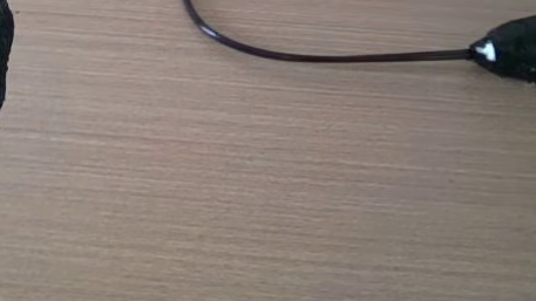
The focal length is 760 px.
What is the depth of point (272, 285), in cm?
29.3
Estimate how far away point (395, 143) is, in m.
0.34
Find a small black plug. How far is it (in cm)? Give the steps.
Location: (522, 52)
Edges: (514, 20), (529, 81)
Size in pixels = √((529 − 514)² + (81 − 20)²) = 63 px
Actual size ≈ 3.0 cm
Distance from the camera = focal length × actual size ÷ size in pixels = 760 × 3.0 ÷ 63 = 36.2 cm
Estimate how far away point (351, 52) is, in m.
0.38
